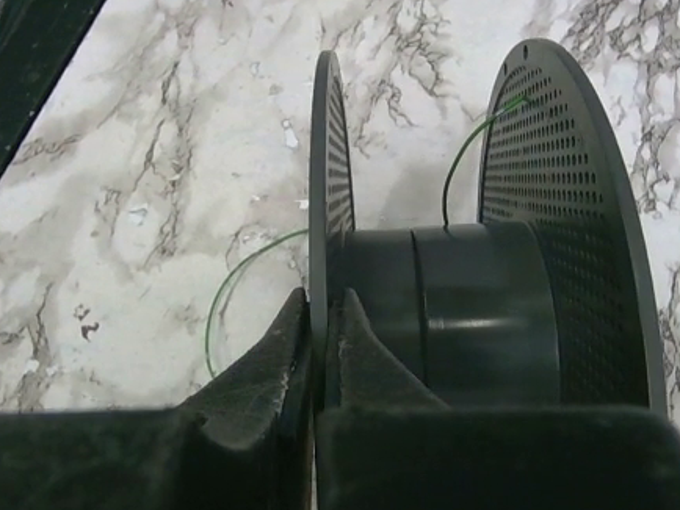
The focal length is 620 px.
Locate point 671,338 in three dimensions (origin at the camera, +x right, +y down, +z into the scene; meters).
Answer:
(0.168, 0.042, 0.306)

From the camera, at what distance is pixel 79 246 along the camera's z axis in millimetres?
345

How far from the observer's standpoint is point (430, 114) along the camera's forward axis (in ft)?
1.161

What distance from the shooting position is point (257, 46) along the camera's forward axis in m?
0.376

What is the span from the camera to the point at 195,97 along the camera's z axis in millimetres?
369

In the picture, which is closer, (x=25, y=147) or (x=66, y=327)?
(x=66, y=327)

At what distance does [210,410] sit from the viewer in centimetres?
8.0

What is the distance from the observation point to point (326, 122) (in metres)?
0.144

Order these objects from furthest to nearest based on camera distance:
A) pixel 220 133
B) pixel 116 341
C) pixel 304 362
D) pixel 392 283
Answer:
pixel 220 133
pixel 116 341
pixel 392 283
pixel 304 362

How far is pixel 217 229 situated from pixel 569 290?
226mm

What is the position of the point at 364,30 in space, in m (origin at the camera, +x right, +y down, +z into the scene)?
(0.015, -0.140, 0.374)

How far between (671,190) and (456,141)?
0.120 m

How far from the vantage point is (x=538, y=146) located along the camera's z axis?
0.591ft

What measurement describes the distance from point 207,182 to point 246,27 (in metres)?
0.108

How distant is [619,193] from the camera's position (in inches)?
5.00

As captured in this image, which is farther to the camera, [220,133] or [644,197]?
[220,133]

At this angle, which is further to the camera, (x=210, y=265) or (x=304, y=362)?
(x=210, y=265)

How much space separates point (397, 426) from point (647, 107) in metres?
0.369

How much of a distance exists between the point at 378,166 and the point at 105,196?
157 mm

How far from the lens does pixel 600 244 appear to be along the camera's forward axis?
13.6 centimetres

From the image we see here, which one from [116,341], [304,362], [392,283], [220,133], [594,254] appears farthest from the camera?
[220,133]

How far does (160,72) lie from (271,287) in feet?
0.512

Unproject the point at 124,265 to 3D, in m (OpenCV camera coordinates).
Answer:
(-0.118, 0.005, 0.340)
